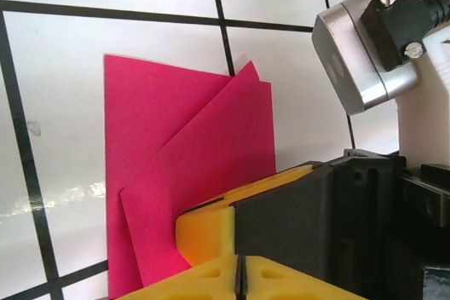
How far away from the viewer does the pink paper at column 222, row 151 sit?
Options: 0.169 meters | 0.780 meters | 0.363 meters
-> 0.169 meters
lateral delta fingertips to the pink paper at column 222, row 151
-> Left: 0.009 meters.
